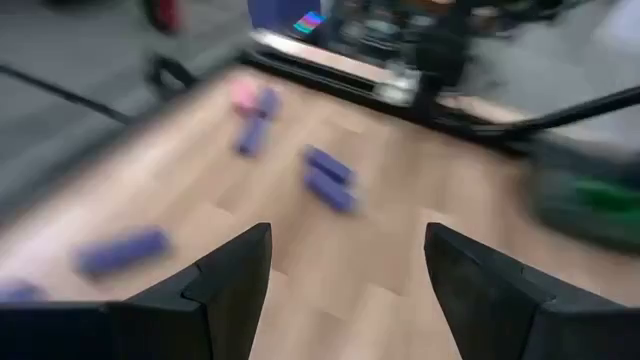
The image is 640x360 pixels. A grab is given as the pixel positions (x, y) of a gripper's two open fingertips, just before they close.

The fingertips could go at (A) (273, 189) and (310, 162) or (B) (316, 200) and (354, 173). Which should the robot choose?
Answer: B

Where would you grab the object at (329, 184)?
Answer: [[301, 167], [357, 188]]

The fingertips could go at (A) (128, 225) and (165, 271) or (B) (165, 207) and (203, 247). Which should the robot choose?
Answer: A

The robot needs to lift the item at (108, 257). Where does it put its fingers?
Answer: [[133, 233], [133, 272]]

